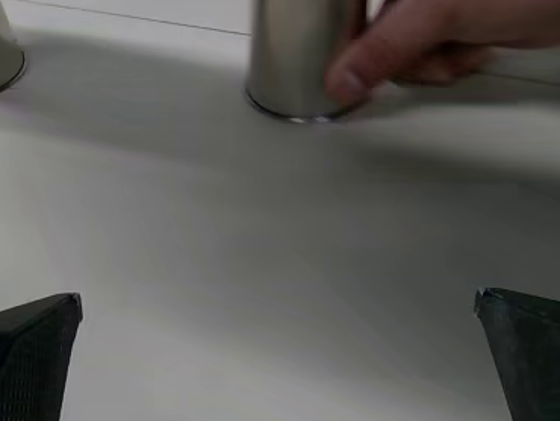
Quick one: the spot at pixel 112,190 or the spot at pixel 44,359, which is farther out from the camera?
the spot at pixel 112,190
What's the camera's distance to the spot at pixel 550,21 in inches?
9.4 inches
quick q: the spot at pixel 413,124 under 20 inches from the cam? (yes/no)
yes
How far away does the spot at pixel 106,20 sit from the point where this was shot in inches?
13.4 inches
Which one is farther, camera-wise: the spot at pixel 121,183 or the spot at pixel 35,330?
the spot at pixel 121,183
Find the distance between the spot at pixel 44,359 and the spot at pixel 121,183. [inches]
6.8 inches
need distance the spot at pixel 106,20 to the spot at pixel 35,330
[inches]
11.8 inches
